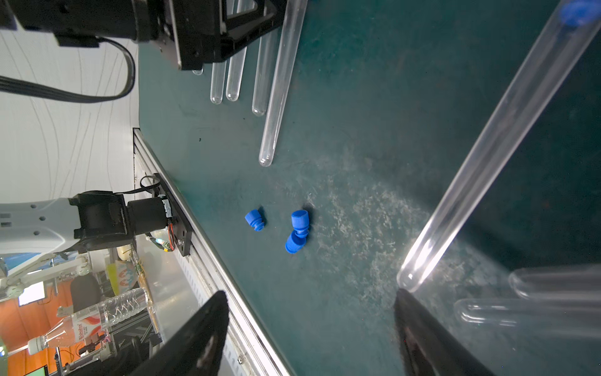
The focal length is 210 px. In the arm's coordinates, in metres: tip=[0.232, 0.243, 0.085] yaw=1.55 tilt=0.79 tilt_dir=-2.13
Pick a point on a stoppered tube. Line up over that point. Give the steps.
Stoppered tube: pixel (504, 137)
Spot straight below the gripper: (378, 250)
Offset right in the image ≈ 0.064 m
Offset up in the image ≈ 0.071 m
Image right, in the arm's axes = (cos(yaw), sin(yaw)) = (cos(1.55), sin(1.55)) = (0.021, 1.000)
Image up, in the arm's axes = (-sin(yaw), cos(yaw)) = (-1.000, 0.021)
Move = offset right × image right + offset up × image up = 0.064 × (0.021, 1.000) + 0.071 × (-1.000, 0.021) = (-0.070, 0.065) m
Target = tip + move = (0.232, 0.243) + (-0.070, 0.065) = (0.162, 0.308) m
Distance to move = √((-0.070)² + 0.065²) = 0.096 m
Lined up already (within 0.02 m)? 0.096 ≥ 0.02, so no
